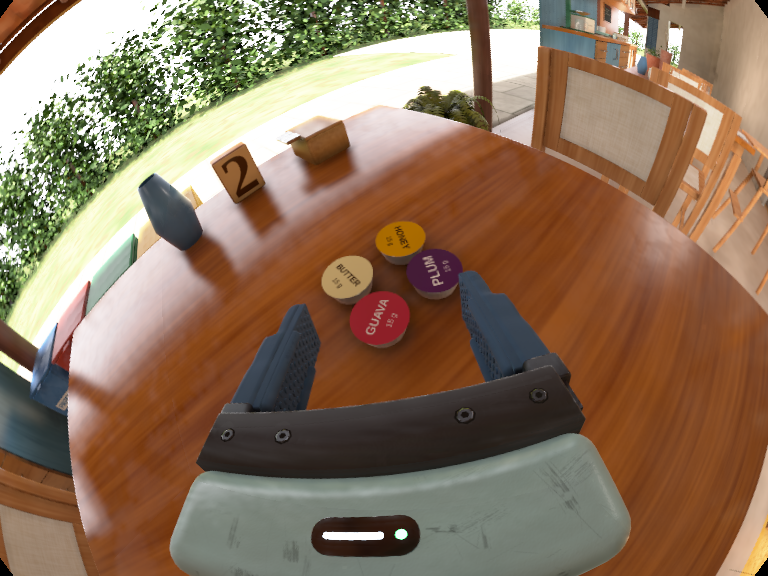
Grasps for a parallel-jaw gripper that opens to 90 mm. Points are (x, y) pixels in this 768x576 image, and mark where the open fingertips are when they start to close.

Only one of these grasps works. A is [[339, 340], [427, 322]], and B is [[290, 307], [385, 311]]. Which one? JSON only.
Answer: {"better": "A", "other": "finger_hits_object"}

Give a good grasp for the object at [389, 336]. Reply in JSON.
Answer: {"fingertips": [[332, 339], [434, 313]]}

